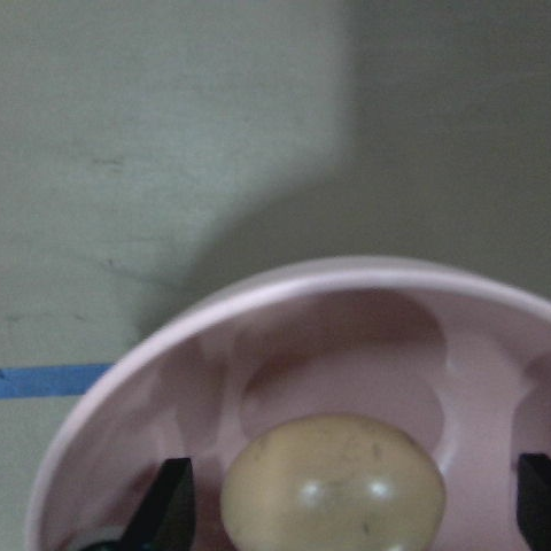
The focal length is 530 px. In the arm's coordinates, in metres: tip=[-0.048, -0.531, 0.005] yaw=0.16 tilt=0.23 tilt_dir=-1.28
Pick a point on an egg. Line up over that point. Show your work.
Egg: at (325, 482)
Where the gripper would land: (348, 452)
Error right in the image ≈ -0.009 m
Error up in the image ≈ 0.023 m, after correcting for the viewing angle (in raw pixels, the point is below the landing spot)
Image right, in the arm's axes = (cos(yaw), sin(yaw)) = (cos(0.16), sin(0.16)) = (0.987, 0.159)
Image up, in the arm's axes = (-sin(yaw), cos(yaw)) = (-0.159, 0.987)
Move = error right · image right + error up · image up = -0.009 · (0.987, 0.159) + 0.023 · (-0.159, 0.987) = (-0.013, 0.021) m
Goal = tip + move = (-0.048, -0.531) + (-0.013, 0.021) = (-0.061, -0.510) m
Distance to move = √((-0.013)² + 0.021²) = 0.025 m
Lined up before moving (within 0.02 m)? 0.025 ≥ 0.02, so no
